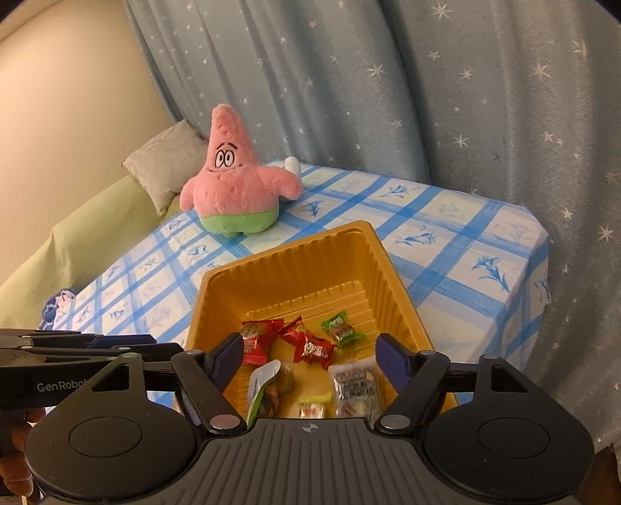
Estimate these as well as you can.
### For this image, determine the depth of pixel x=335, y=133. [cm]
73.5 centimeters

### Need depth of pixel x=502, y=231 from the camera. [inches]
13.2 inches

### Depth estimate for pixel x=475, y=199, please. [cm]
41.1 centimeters

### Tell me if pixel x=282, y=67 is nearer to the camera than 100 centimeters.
yes

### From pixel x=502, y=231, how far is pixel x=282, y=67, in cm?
64.5 centimeters

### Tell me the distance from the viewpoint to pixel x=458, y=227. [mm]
375 millimeters

